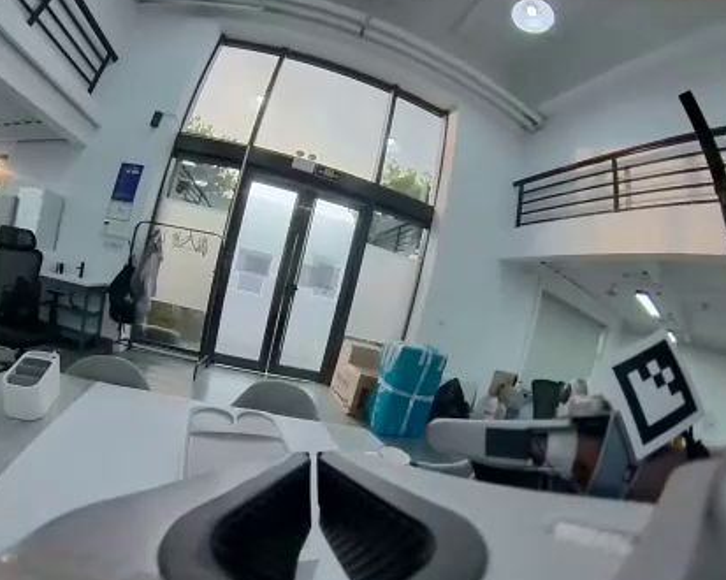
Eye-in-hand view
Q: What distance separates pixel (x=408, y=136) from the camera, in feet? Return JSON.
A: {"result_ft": 11.1}
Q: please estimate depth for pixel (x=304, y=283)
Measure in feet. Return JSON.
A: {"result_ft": 9.8}
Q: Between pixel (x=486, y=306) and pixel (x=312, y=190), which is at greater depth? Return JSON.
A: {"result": "pixel (x=486, y=306)"}
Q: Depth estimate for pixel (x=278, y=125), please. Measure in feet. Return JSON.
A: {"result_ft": 9.3}
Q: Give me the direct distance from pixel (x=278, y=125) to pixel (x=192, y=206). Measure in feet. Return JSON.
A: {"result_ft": 4.6}
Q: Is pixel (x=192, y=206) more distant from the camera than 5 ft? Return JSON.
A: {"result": true}
